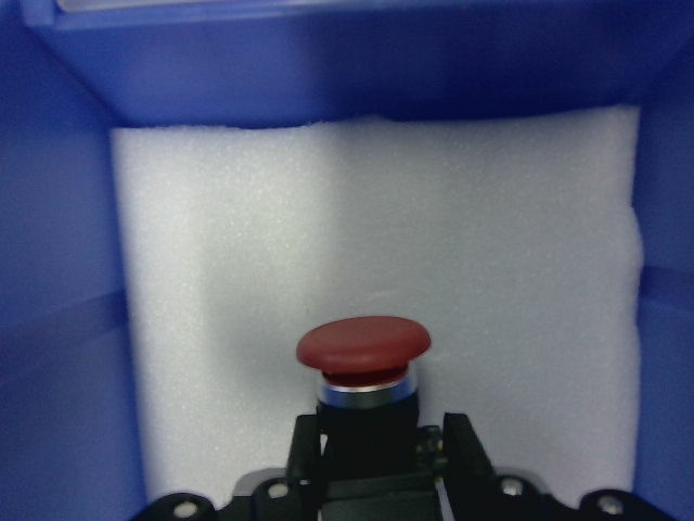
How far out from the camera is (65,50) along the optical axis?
0.435 ft

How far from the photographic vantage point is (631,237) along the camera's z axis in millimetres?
165

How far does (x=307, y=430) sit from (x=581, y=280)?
10.2 cm

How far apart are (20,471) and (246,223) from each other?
0.298ft

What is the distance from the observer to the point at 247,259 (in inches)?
6.60

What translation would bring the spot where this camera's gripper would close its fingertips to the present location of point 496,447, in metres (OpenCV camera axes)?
(0.039, 0.007, 0.016)

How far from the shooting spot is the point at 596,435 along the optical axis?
17.4 centimetres

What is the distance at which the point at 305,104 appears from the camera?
159 mm

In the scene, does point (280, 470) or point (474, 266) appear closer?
point (280, 470)

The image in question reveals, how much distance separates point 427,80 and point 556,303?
8.4cm

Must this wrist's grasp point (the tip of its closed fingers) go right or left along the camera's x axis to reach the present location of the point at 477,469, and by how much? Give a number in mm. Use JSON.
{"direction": "right", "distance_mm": 18}

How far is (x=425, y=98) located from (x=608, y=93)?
58 mm

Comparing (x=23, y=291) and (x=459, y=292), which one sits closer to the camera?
(x=23, y=291)

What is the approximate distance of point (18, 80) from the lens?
0.12m

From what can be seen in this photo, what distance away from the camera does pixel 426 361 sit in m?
0.17

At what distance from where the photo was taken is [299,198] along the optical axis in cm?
16.6

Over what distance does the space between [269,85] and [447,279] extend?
84 mm

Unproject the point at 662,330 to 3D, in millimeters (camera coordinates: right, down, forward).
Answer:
(98, 21, 158)

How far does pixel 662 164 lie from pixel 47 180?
0.18 meters

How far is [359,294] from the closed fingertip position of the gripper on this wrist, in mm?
48

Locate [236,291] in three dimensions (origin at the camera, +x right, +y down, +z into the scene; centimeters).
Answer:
(-3.8, 1.0, 16.9)

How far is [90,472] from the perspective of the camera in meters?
0.15

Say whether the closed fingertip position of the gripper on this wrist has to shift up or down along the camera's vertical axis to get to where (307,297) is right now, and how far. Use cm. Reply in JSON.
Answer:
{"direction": "up", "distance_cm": 4.6}

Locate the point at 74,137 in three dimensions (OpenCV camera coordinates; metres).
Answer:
(-0.079, -0.036, 0.145)

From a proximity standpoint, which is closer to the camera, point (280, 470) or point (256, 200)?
point (280, 470)
